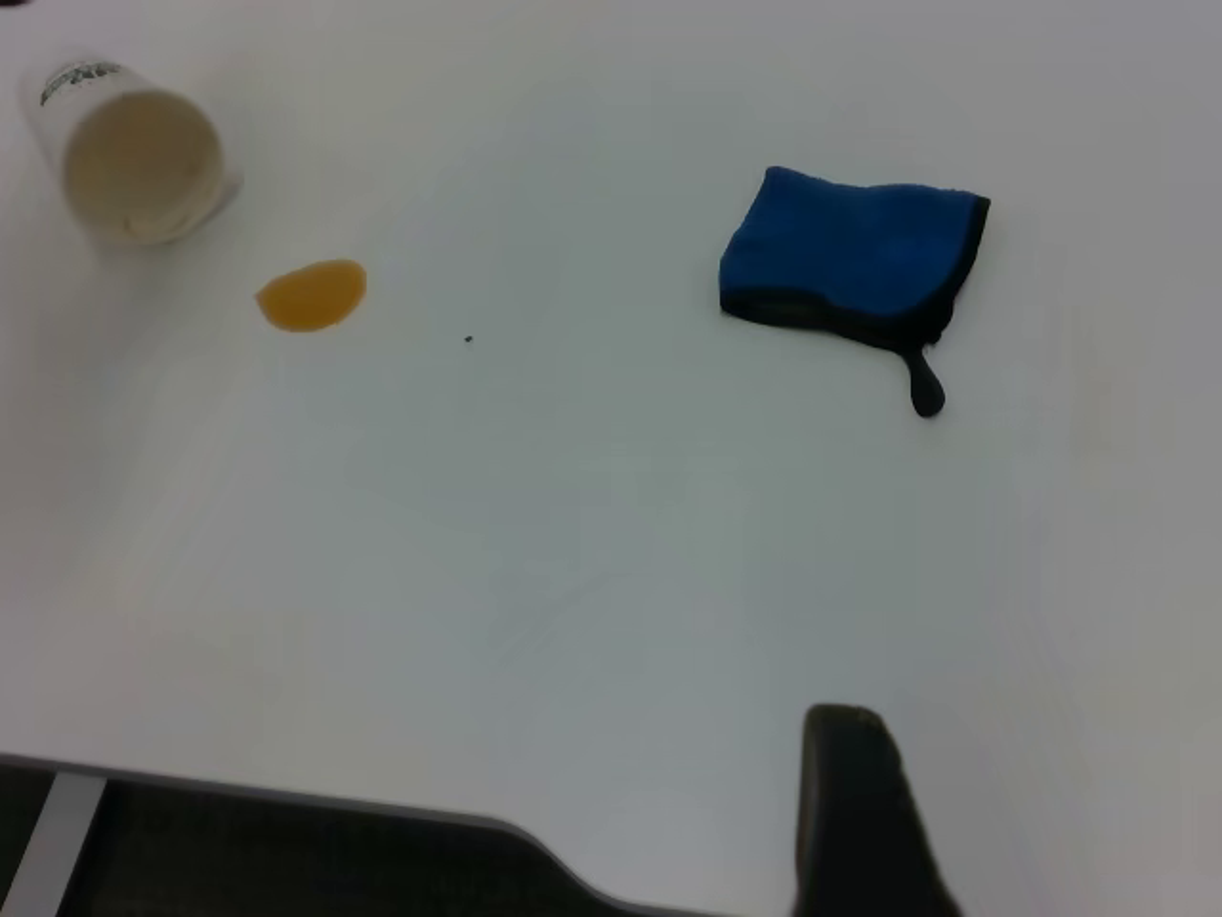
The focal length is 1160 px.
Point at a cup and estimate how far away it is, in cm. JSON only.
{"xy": [134, 153], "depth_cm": 61.7}
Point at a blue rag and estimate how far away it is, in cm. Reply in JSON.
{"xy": [867, 266], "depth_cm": 59.1}
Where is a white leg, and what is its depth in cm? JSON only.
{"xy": [73, 810], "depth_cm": 59.9}
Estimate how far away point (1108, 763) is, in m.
0.464
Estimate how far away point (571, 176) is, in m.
0.660
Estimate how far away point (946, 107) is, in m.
0.665
